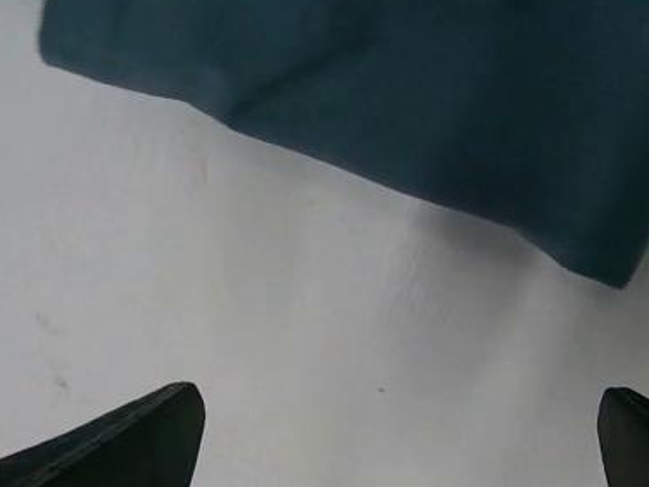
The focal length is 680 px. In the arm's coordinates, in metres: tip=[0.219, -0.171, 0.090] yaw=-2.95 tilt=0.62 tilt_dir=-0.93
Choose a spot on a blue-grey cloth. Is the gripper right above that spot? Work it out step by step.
Blue-grey cloth: pixel (518, 59)
Where the gripper would land: (482, 296)
Offset right in the image ≈ 0.012 m
Offset up in the image ≈ 0.072 m
Image right, in the arm's axes = (cos(yaw), sin(yaw)) = (cos(-2.95), sin(-2.95)) = (-0.982, -0.190)
Image up, in the arm's axes = (-sin(yaw), cos(yaw)) = (0.190, -0.982)
Move = offset right · image right + offset up · image up = 0.012 · (-0.982, -0.190) + 0.072 · (0.190, -0.982) = (0.002, -0.073) m
New position = tip + move = (0.219, -0.171) + (0.002, -0.073) = (0.221, -0.244) m
Length of the move = √(0.002² + (-0.073)²) = 0.073 m
Lined up (within 0.02 m)? 0.073 ≥ 0.02, so no
